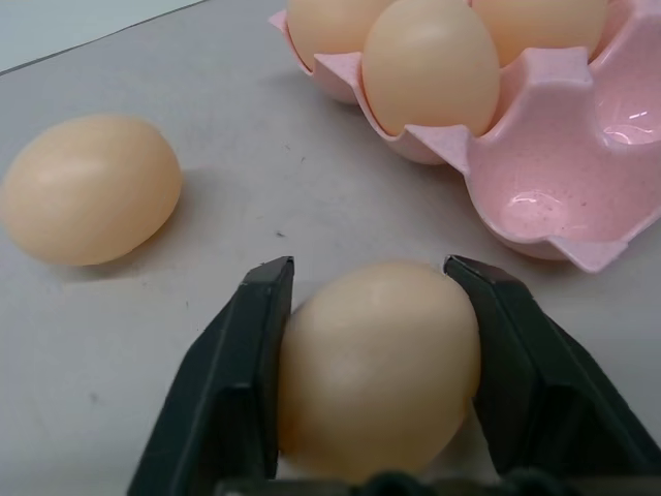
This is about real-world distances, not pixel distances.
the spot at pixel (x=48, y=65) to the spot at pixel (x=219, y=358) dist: 0.199 meters
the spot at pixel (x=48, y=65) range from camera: 0.189 meters
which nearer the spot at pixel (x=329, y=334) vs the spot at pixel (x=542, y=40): The spot at pixel (x=329, y=334)
